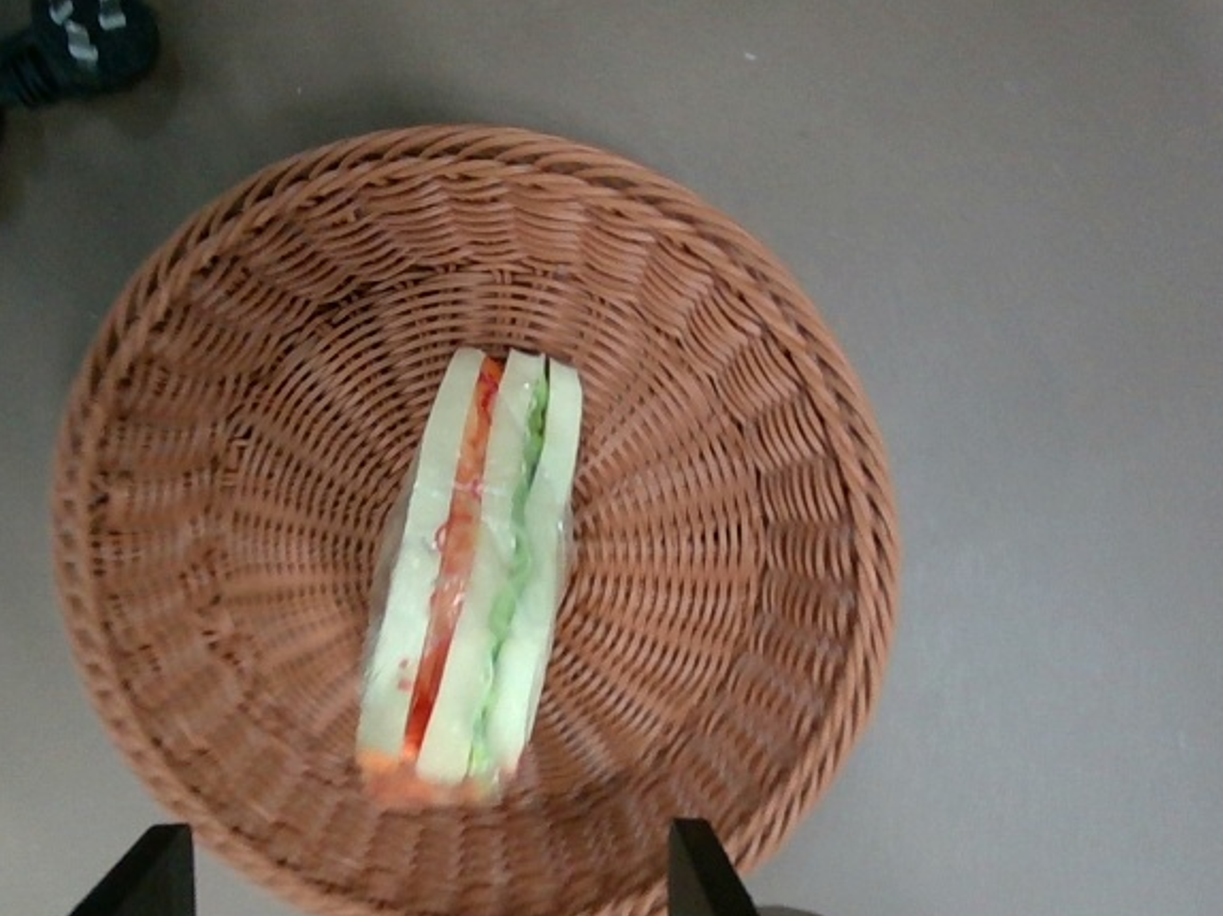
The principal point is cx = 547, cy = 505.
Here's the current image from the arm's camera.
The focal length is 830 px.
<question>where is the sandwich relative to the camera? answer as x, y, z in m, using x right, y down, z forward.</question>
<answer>[-0.024, 0.025, 0.265]</answer>
